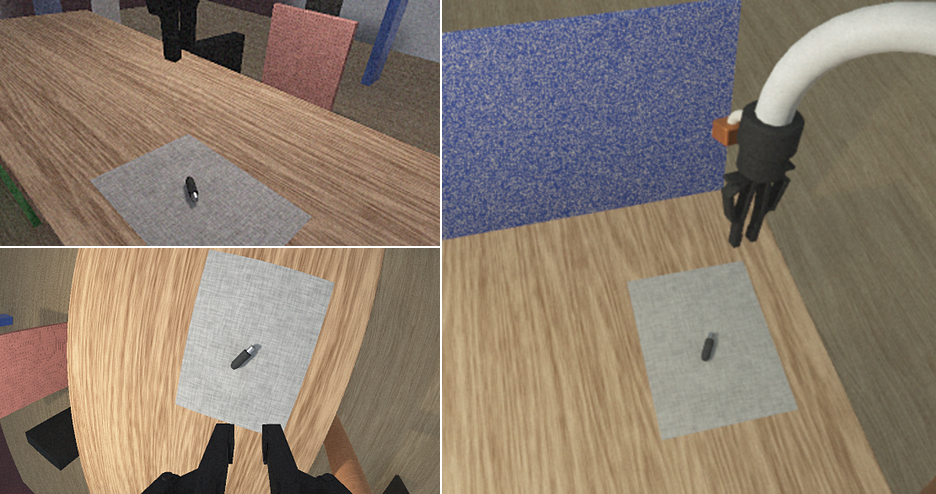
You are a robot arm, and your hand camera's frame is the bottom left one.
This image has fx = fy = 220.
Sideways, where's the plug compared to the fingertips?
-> 11 millimetres left
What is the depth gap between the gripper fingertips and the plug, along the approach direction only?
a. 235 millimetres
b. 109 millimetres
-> a.
